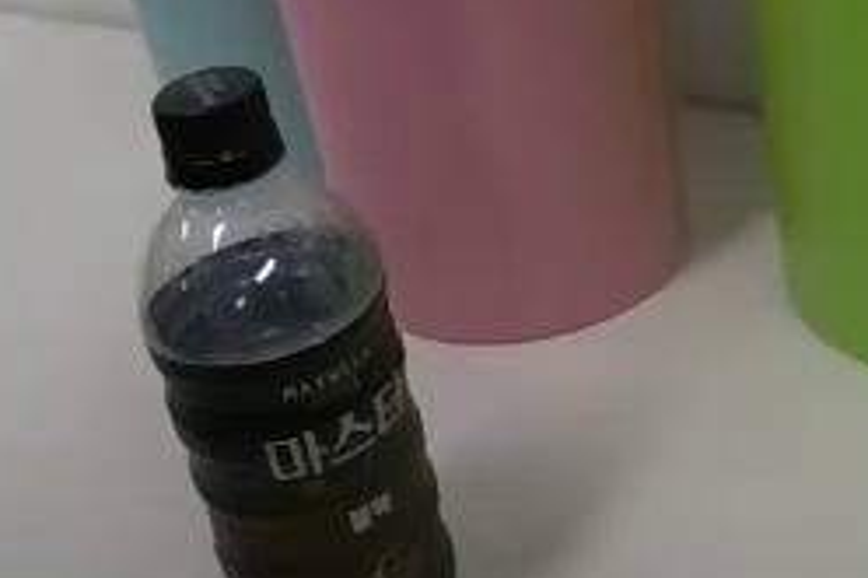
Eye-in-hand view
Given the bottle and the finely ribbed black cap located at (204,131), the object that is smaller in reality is the finely ribbed black cap.
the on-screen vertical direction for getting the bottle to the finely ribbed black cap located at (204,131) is up
